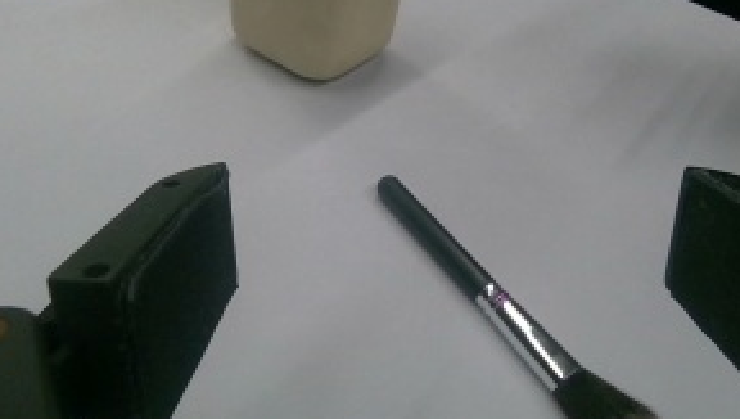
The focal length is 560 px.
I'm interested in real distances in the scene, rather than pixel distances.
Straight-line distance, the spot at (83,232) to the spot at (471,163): 18.6 centimeters.
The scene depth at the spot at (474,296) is 23.0 centimeters.
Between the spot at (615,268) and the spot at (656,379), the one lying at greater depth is the spot at (615,268).
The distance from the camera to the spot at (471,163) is 29.8 centimeters.
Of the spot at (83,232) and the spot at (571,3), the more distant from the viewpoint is the spot at (571,3).
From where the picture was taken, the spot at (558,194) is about 29.0 centimeters away.
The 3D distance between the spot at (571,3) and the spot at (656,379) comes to 33.7 centimeters.
